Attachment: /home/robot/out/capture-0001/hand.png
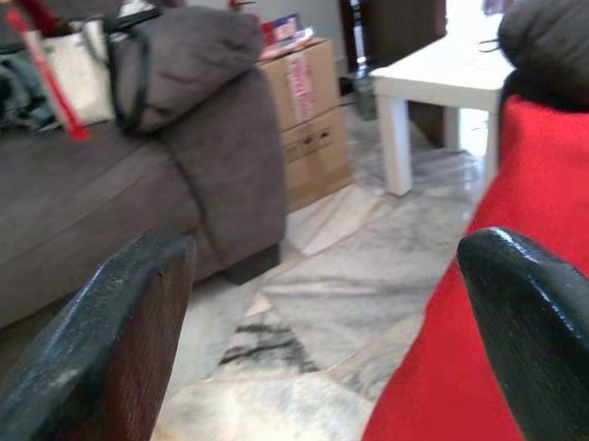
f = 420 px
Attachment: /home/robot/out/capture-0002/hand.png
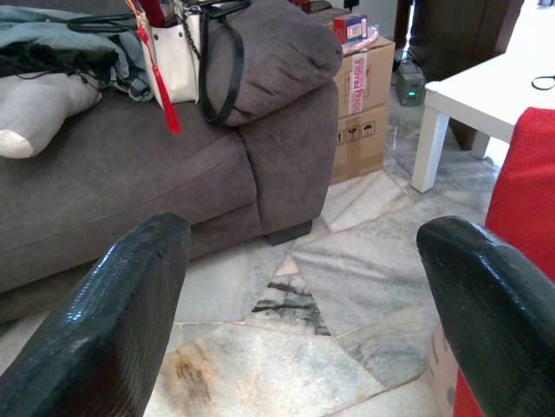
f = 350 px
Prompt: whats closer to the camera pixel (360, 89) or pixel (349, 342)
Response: Pixel (349, 342) is nearer.

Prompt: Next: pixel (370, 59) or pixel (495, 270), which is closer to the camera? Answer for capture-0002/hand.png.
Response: Pixel (495, 270), it seems.

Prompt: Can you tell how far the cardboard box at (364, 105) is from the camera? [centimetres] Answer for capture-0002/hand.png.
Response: Somewhere near 100.9cm.

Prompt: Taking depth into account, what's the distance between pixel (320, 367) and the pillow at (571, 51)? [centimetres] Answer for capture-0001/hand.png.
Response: Around 61.7cm, point to point.

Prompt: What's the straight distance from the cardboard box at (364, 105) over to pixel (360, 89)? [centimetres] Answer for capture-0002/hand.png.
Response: Roughly 5.4cm in a straight line.

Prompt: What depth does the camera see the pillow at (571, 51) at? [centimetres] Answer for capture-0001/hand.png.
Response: 38.7cm or so.

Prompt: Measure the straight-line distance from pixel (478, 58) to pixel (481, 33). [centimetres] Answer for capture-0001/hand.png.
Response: That's roughly 18.6cm.

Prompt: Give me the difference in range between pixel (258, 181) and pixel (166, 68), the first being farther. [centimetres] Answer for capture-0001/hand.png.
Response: My estimate is 18.3cm.

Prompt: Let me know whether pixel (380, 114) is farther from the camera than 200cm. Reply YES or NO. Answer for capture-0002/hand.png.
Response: NO

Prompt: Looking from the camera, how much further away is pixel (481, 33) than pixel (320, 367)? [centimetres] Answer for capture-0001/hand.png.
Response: 23.4cm.

